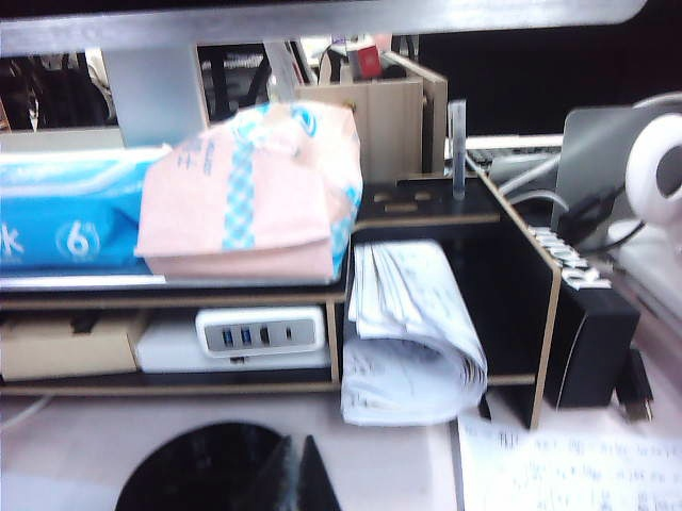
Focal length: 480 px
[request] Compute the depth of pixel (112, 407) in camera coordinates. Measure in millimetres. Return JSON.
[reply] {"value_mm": 363}
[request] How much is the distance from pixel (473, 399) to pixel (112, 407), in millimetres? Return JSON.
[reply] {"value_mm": 264}
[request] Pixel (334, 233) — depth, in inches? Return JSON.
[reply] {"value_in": 10.6}
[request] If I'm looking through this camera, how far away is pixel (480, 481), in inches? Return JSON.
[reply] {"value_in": 11.6}
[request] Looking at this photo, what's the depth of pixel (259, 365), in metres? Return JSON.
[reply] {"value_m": 0.327}
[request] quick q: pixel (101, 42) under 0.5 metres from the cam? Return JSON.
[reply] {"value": true}
